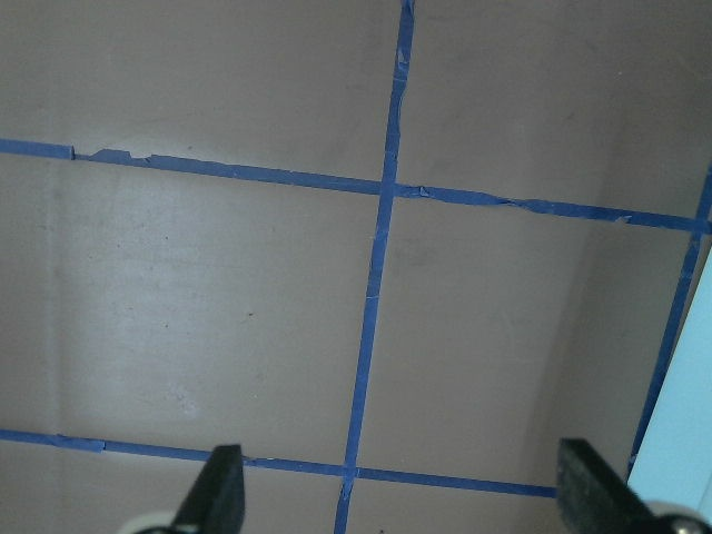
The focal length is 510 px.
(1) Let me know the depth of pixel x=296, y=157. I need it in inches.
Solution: Pixel x=296, y=157 has a depth from the camera of 14.8 in.
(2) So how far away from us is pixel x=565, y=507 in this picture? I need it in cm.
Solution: Pixel x=565, y=507 sits 13.9 cm from the camera.
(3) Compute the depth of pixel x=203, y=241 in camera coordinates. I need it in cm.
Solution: From the viewpoint of this photo, pixel x=203, y=241 is 39.1 cm away.
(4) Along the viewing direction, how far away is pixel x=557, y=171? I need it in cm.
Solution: The range from the camera to pixel x=557, y=171 is 37.8 cm.
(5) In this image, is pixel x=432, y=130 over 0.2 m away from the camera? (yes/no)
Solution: yes
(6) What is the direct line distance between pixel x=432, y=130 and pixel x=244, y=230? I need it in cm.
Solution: The actual distance between pixel x=432, y=130 and pixel x=244, y=230 is close to 15.8 cm.
